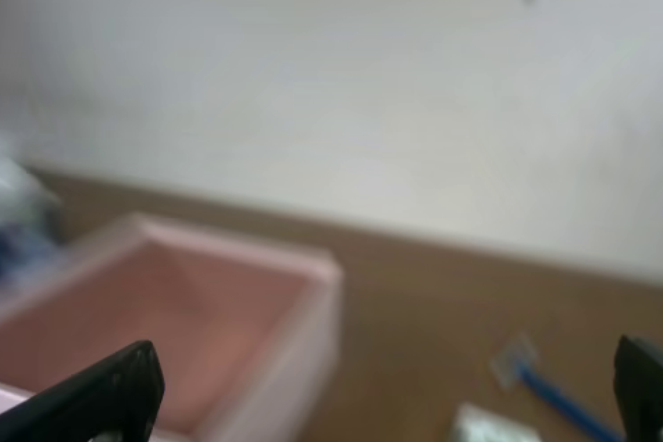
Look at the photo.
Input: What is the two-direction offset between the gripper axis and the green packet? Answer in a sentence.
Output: Jog 7.3 cm right and 20.2 cm down.
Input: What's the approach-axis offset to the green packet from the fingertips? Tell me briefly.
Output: Close to 14.3 cm.
